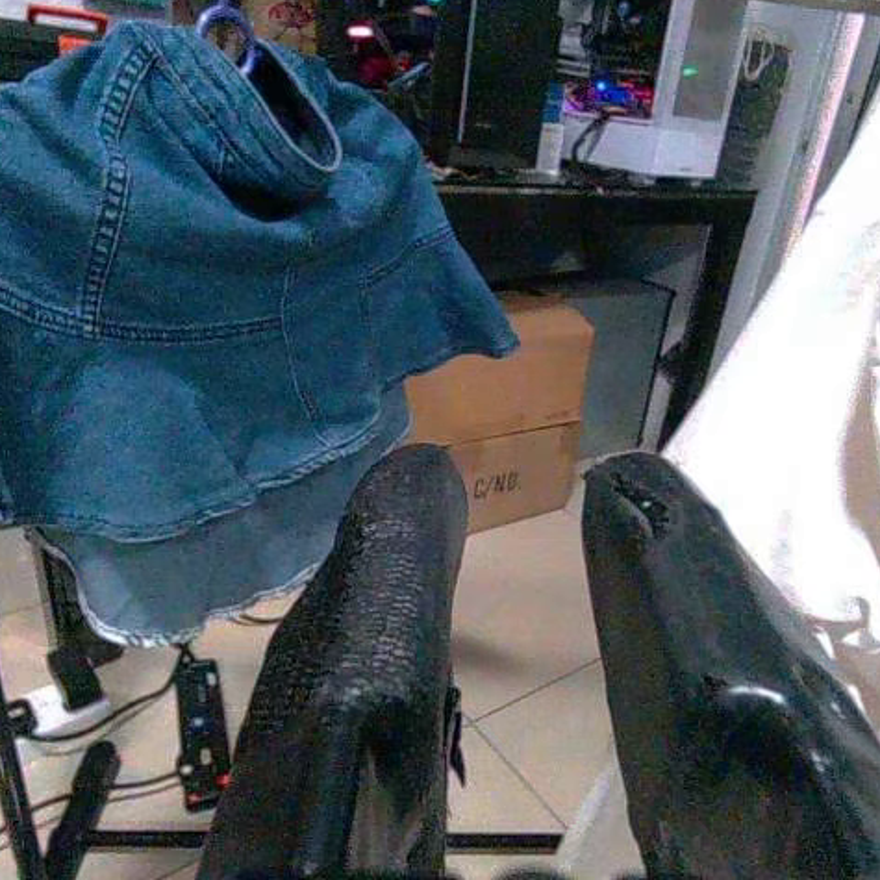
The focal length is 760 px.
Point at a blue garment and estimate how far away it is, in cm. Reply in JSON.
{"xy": [178, 269], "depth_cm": 43.9}
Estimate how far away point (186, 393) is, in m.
0.483
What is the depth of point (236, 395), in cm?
51.5
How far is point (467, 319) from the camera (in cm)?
64.5
